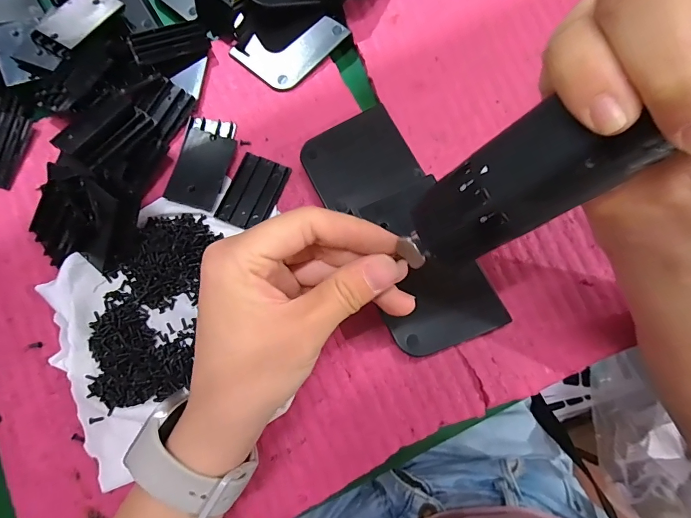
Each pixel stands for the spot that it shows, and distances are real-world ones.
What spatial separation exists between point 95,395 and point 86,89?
0.673 ft

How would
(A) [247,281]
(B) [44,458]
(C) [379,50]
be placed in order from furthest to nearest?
1. (C) [379,50]
2. (B) [44,458]
3. (A) [247,281]

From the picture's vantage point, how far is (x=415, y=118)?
0.293 m

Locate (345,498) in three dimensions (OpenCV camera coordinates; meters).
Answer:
(-0.001, 0.253, 0.424)

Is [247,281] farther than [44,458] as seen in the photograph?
No

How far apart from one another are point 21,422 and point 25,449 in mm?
17

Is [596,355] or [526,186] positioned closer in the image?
[526,186]

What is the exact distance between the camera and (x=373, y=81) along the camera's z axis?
30.4 centimetres

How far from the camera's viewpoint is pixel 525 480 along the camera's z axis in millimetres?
386

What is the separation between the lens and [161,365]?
0.244m

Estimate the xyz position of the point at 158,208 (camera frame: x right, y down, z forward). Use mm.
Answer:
(-127, -34, 262)

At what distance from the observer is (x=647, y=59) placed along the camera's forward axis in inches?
3.93

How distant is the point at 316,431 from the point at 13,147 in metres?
0.293

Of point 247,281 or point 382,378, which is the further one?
point 382,378

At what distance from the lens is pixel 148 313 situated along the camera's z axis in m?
0.254

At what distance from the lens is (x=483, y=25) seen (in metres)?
0.314

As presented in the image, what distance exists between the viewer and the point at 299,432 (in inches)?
9.81

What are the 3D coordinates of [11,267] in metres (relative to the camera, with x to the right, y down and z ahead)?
(-0.228, 0.006, 0.253)

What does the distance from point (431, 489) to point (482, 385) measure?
6.88 inches

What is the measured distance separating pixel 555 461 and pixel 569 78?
0.463m

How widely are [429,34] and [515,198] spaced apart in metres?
0.233

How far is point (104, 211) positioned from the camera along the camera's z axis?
0.237m

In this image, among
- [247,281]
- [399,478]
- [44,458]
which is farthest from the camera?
[399,478]
